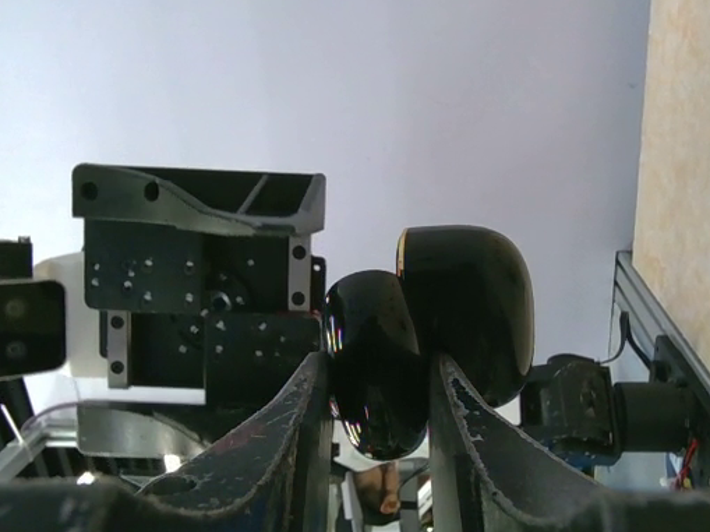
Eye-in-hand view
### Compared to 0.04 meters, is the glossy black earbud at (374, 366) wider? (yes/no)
no

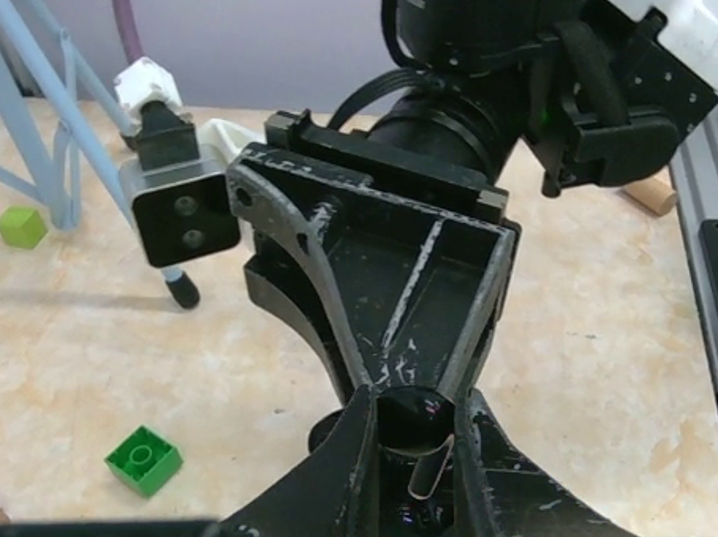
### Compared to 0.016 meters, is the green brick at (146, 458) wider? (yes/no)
yes

